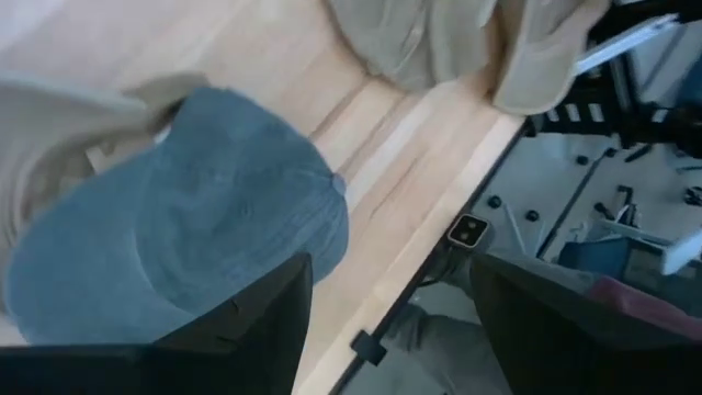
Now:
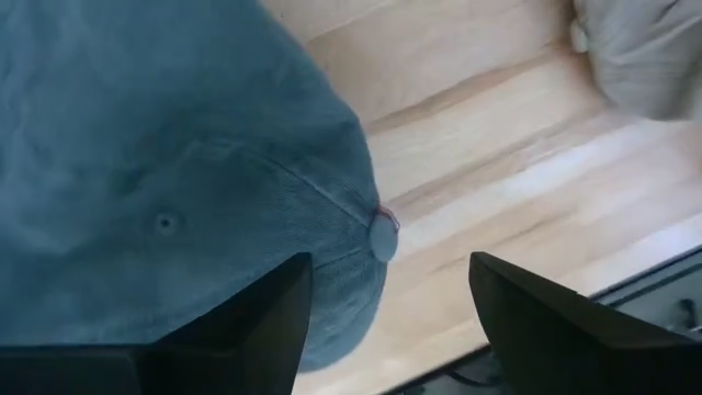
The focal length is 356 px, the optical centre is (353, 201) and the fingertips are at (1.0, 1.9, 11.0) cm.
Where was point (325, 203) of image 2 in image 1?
[309, 178]
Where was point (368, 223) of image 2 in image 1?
[330, 180]
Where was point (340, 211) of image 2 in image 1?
[316, 178]
